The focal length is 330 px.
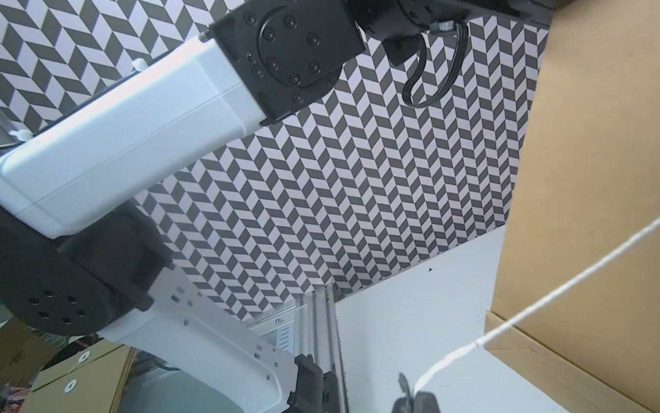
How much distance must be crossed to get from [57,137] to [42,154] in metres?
0.014

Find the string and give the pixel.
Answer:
[595,267]

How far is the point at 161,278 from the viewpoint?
311 millimetres

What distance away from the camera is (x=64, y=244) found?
0.844ft

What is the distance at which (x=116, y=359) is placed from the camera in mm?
747

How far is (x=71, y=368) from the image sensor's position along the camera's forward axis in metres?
0.786

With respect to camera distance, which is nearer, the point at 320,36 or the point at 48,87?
the point at 320,36

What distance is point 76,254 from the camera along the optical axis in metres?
0.259

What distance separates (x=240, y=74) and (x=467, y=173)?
0.523m

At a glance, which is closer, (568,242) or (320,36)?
(568,242)

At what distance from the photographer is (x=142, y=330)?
0.999 feet

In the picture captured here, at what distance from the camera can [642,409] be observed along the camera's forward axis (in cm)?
14.6

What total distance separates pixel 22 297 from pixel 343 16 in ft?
0.923

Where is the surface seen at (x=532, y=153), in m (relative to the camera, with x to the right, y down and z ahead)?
(0.106, -0.026, 0.155)

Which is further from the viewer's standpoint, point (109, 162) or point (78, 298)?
point (78, 298)

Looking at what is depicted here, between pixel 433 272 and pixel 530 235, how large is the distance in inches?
19.23

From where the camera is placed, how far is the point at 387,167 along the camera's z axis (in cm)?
59.7

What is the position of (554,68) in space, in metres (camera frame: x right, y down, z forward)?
(0.101, -0.058, 0.133)
